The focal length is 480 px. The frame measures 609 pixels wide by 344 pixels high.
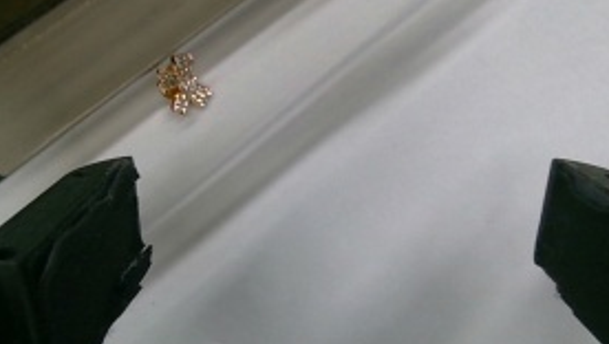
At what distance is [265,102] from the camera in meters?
0.15

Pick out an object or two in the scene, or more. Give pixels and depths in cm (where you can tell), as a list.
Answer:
- gold brooch [182, 87]: 15.2 cm
- smoky box [47, 12]

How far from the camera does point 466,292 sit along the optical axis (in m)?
0.13

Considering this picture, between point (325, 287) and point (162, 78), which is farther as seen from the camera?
point (162, 78)

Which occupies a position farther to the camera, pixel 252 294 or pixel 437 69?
pixel 437 69

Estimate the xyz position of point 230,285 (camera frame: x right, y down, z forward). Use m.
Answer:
(-0.020, 0.031, 0.130)

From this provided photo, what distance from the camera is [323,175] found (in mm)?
140

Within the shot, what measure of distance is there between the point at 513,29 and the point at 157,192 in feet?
0.40

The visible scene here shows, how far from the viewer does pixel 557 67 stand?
147mm

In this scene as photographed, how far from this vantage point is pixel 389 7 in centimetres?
15.9

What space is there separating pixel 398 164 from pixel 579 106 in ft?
0.19

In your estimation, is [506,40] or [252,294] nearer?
[252,294]

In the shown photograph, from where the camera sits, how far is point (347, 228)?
13.4 cm

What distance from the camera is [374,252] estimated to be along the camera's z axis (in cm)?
13.1

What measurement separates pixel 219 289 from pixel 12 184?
0.07 metres

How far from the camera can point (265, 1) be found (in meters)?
0.16

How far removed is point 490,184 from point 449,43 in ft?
0.16

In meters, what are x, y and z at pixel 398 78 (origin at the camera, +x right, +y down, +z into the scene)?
(0.029, -0.029, 0.149)
